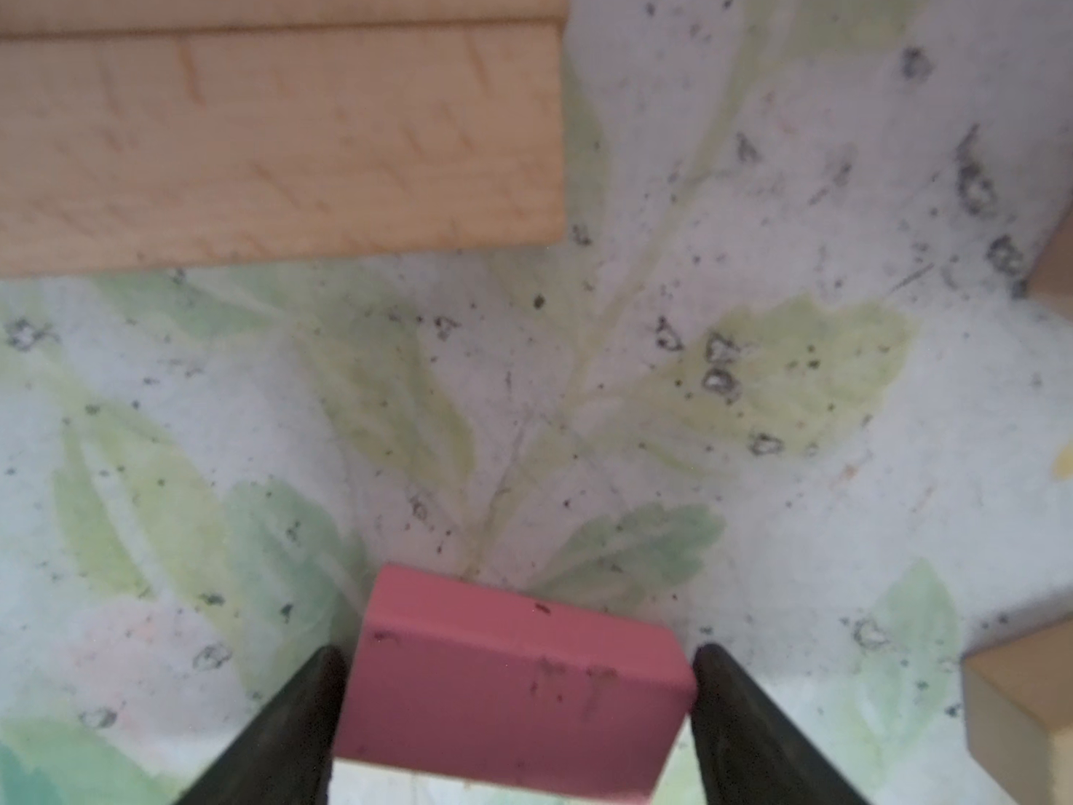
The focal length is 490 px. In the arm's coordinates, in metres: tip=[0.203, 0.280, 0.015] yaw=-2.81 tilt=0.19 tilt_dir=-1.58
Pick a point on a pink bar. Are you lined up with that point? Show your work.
Pink bar: pixel (509, 694)
Going straight down, the gripper lands at: (513, 675)
Offset right in the picture ≈ -0.001 m
Offset up in the picture ≈ 0.006 m (measured parallel to the ground, though from here the point appears below the landing spot)
Picture right, in the arm's axes = (cos(yaw), sin(yaw)) = (cos(-2.81), sin(-2.81)) = (-0.946, -0.326)
Picture up, in the arm's axes = (-sin(yaw), cos(yaw)) = (0.326, -0.946)
Move = offset right * picture right + offset up * picture up = -0.001 * (-0.946, -0.326) + 0.006 * (0.326, -0.946) = (0.003, -0.005) m
Goal = tip + move = (0.203, 0.280) + (0.003, -0.005) = (0.206, 0.275) m
Length of the move = sqrt(0.003^2 + (-0.005)^2) = 0.006 m
Lined up (within 0.02 m)? 0.006 < 0.02, so yes
